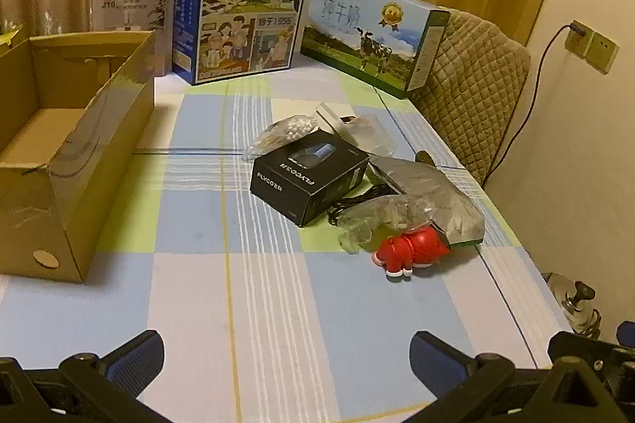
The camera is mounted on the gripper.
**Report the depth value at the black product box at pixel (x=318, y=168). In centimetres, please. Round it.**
41 cm.

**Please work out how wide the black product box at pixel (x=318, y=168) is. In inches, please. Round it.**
3 in.

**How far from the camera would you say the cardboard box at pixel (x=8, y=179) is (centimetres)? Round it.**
22 cm.

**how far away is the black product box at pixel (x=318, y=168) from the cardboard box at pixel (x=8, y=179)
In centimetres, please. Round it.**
31 cm.

